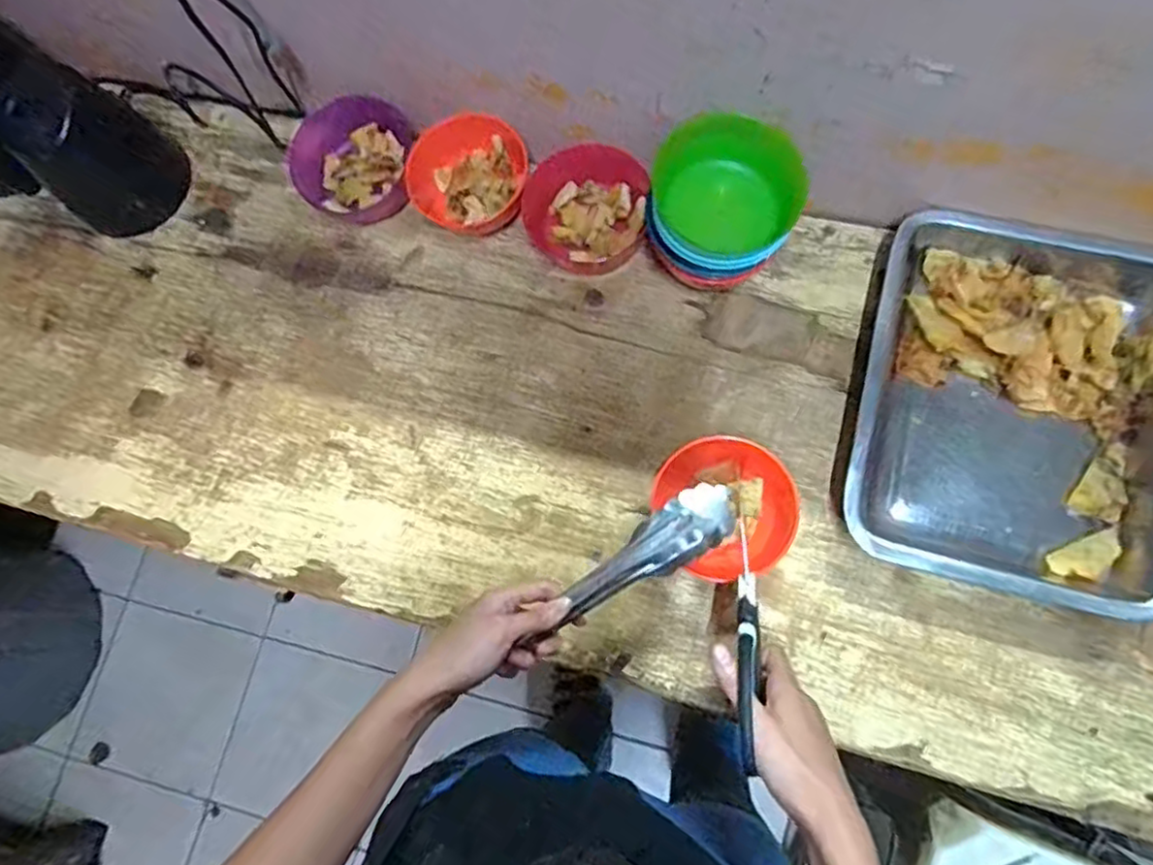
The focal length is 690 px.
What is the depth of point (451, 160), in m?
0.62
